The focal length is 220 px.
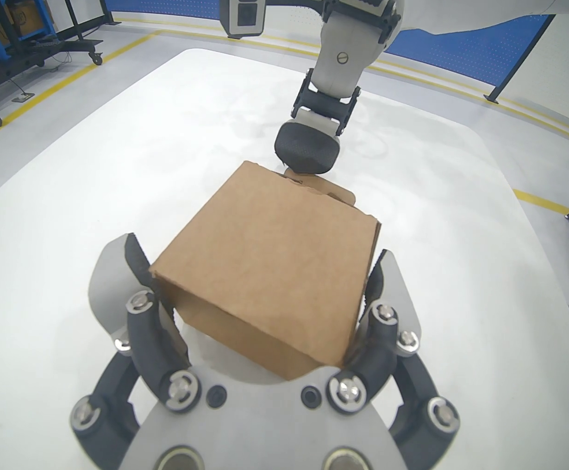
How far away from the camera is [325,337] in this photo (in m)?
0.084

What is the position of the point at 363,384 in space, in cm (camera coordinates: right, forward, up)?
(2.4, 6.5, -4.5)

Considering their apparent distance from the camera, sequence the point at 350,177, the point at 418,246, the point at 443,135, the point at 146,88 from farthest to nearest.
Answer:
the point at 443,135 → the point at 146,88 → the point at 350,177 → the point at 418,246

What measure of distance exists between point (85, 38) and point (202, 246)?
3519 millimetres

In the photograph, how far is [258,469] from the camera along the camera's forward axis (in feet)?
0.143

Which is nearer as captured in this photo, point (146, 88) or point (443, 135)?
point (146, 88)

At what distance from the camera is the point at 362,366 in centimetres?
7.0

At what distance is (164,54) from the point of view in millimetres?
1901

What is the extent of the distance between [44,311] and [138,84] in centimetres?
33.4

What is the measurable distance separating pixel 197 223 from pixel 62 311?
126 millimetres

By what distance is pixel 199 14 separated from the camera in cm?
227.4

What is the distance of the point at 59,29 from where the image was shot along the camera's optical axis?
180.1 centimetres

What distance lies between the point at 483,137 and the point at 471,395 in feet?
7.998

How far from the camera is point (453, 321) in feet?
0.611

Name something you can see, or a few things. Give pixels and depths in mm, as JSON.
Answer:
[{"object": "carton", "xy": [281, 233], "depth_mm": 100}]

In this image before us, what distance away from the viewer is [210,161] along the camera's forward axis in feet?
0.788

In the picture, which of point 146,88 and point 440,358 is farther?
point 146,88

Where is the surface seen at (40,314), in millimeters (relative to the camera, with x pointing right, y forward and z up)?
(-160, 123, -52)
